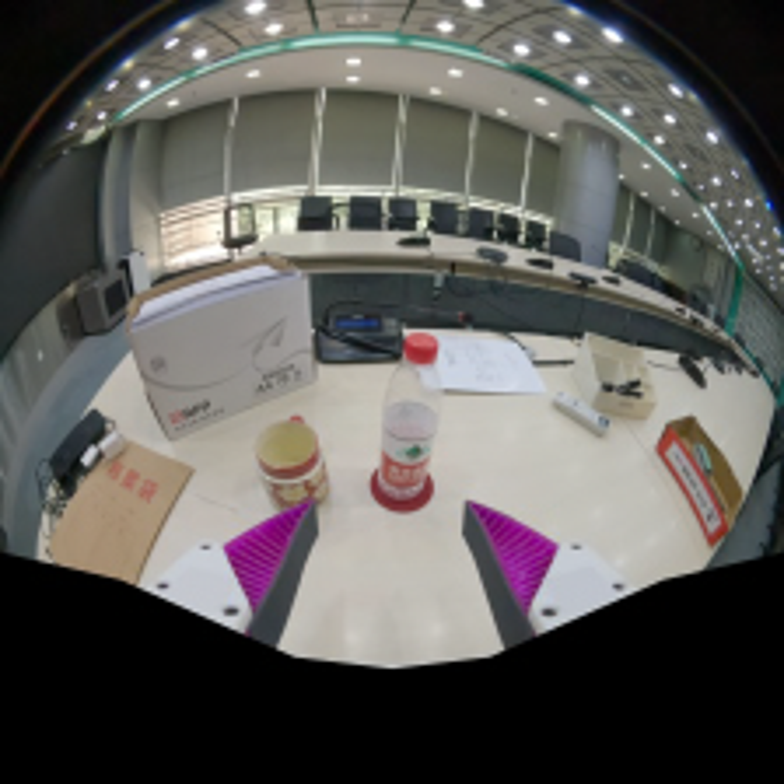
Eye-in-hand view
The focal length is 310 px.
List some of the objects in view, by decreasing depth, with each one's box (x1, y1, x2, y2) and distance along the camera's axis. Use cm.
- black office chair: [525, 220, 546, 252], 496.1 cm
- black office chair: [497, 214, 522, 245], 494.0 cm
- black office chair: [466, 206, 494, 242], 438.2 cm
- black office chair: [388, 196, 416, 231], 419.8 cm
- black office chair: [427, 203, 458, 234], 408.2 cm
- black office chair: [346, 196, 382, 231], 390.7 cm
- black office chair: [298, 196, 340, 231], 377.7 cm
- black office chair: [550, 231, 581, 262], 279.6 cm
- white paper sheet: [438, 336, 546, 396], 68.2 cm
- black desk phone: [315, 312, 402, 364], 66.6 cm
- beige box: [574, 332, 658, 420], 61.4 cm
- white cardboard box: [126, 262, 315, 441], 42.6 cm
- red round coaster: [371, 469, 434, 514], 40.8 cm
- clear plastic bottle: [371, 332, 441, 511], 36.4 cm
- ceramic mug: [256, 416, 329, 511], 32.0 cm

